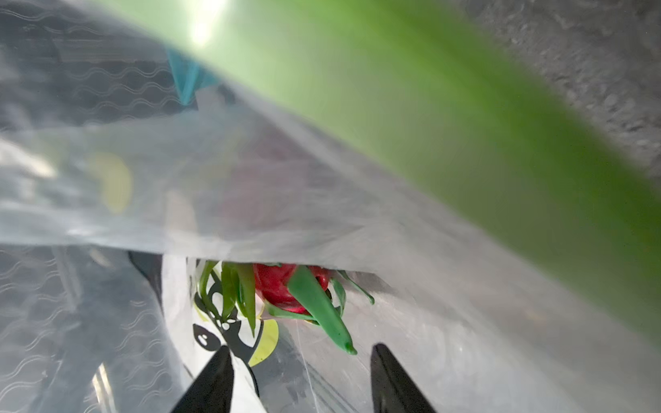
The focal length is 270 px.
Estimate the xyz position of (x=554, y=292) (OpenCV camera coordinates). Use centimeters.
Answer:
(11.8, 4.3, 15.6)

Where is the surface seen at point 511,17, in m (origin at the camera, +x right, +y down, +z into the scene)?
(0.088, -0.086, 0.143)

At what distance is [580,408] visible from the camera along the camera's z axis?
16.0cm

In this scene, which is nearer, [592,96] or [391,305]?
[592,96]

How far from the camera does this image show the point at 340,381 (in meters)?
0.387

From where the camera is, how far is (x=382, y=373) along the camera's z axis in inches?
3.35

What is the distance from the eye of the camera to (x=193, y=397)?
0.220 ft

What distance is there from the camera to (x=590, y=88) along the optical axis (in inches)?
5.04

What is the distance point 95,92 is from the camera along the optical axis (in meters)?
0.657

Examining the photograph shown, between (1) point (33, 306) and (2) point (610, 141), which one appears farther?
(1) point (33, 306)

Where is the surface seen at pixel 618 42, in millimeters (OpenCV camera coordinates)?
(112, -60, 119)

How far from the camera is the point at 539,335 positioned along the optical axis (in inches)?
6.59

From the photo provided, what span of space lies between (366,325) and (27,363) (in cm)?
81.4

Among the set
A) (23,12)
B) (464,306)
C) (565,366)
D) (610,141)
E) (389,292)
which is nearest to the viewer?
(610,141)

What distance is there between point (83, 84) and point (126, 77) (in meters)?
0.101

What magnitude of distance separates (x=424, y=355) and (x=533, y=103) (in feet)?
0.643

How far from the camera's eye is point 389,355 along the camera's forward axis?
0.087 m

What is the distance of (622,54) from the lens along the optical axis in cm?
11.9

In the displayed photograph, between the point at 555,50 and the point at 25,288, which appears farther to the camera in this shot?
the point at 25,288

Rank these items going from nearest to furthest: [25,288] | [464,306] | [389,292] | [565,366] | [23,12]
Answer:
[565,366]
[464,306]
[389,292]
[23,12]
[25,288]

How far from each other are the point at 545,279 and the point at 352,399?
12.30 inches

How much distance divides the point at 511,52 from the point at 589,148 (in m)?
0.056

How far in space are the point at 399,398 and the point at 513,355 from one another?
0.500ft
